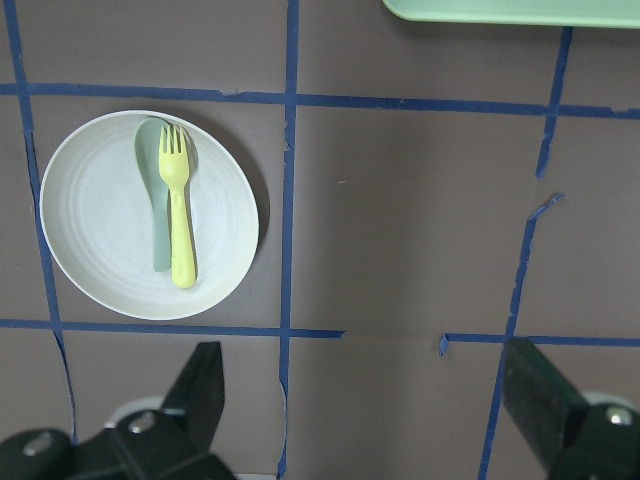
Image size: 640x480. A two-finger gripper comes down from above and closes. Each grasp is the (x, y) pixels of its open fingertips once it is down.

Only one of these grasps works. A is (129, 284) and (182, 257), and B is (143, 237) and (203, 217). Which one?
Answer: B

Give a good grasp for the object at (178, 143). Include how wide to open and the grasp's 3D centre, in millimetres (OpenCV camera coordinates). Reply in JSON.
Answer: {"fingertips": [[143, 240], [200, 201]], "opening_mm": 70, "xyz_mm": [-151, -16, 452]}

